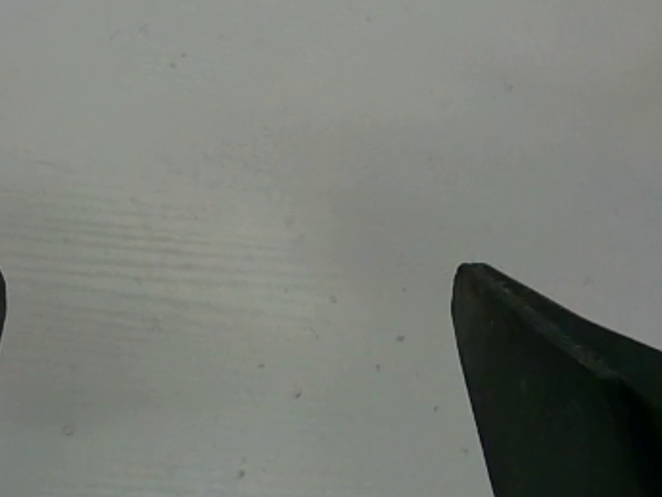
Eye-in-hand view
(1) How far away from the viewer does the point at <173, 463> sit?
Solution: 0.266 m
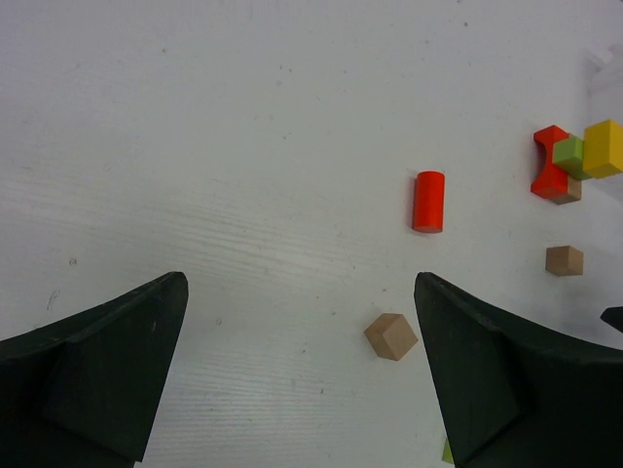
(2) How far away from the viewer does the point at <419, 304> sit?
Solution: 0.146 m
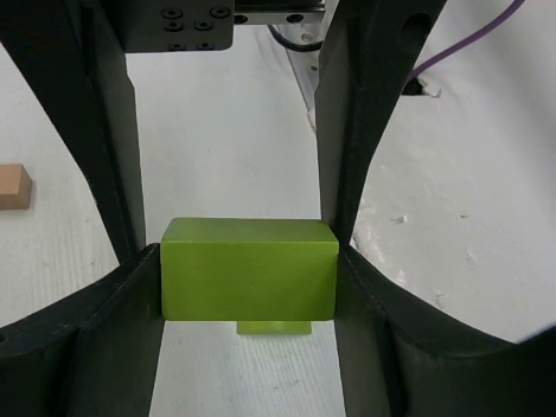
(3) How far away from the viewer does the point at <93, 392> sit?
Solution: 0.087 m
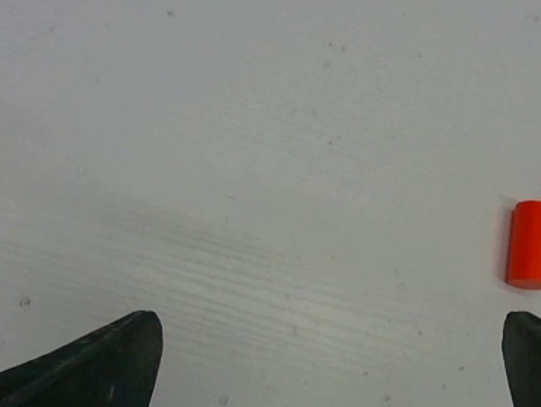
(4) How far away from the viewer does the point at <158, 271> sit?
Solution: 0.263 m
